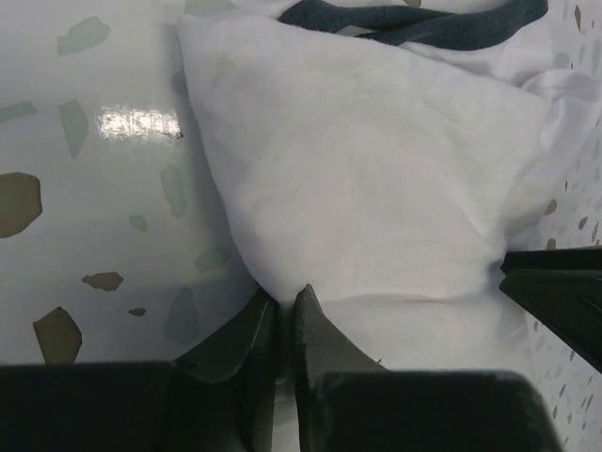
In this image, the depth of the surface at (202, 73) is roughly 11 cm.
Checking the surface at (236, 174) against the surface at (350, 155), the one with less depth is the surface at (236, 174).
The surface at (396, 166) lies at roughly 17 cm from the camera.
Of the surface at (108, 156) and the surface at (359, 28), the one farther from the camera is the surface at (359, 28).
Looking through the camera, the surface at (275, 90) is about 13 cm away.
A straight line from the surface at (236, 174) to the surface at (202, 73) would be 3 cm long.
